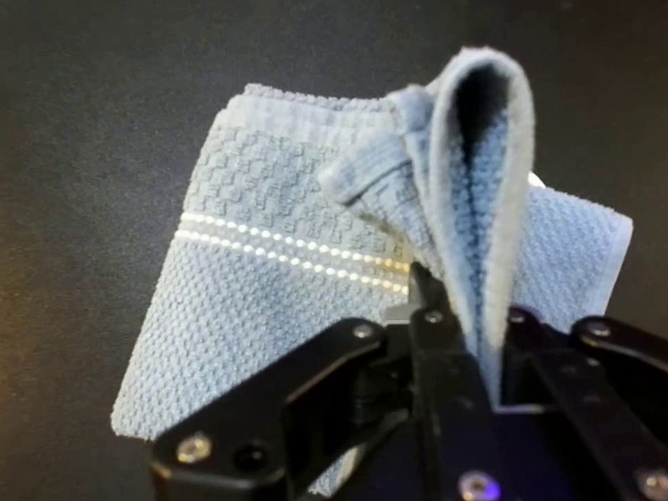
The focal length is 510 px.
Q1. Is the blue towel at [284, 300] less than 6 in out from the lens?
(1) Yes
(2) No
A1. 2

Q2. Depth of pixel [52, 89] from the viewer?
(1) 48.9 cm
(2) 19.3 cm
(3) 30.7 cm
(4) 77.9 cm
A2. 3

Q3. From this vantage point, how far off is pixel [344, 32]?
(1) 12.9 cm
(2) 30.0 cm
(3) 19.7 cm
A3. 2

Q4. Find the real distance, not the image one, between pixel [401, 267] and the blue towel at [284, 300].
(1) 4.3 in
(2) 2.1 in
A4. 2

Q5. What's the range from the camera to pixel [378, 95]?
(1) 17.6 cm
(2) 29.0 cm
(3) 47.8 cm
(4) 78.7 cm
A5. 2

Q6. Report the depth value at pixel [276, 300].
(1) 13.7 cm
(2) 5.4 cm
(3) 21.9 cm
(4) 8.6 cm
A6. 3

